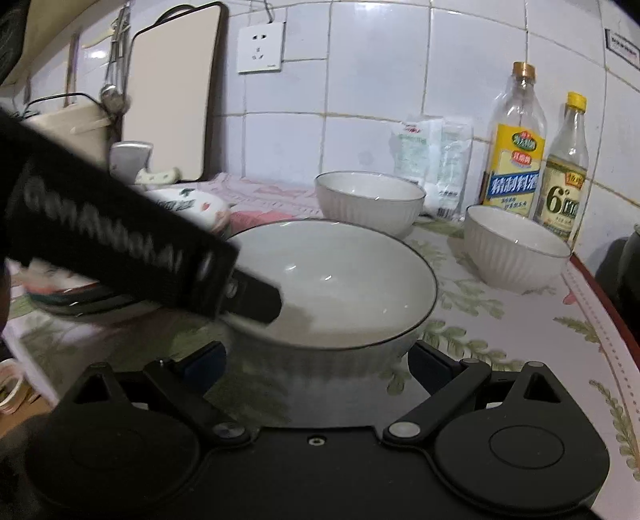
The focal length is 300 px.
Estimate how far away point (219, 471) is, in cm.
4.5
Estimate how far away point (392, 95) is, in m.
0.368
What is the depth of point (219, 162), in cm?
52.2
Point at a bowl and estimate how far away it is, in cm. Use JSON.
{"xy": [376, 201], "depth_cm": 25.4}
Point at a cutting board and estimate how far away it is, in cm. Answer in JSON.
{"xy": [174, 60], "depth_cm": 40.7}
